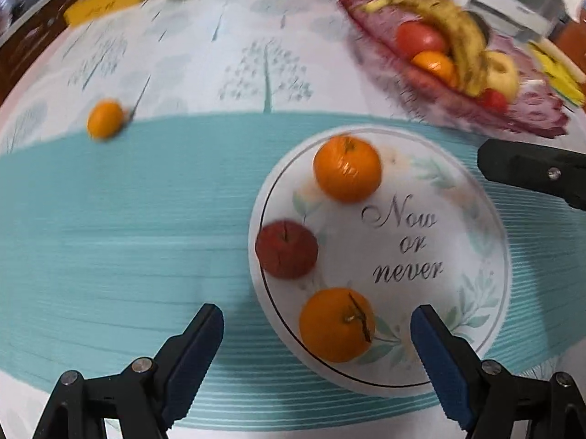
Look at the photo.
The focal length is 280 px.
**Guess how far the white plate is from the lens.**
18.9 cm.

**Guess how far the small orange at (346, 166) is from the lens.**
16.2 cm.

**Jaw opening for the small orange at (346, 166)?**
4.3 cm.

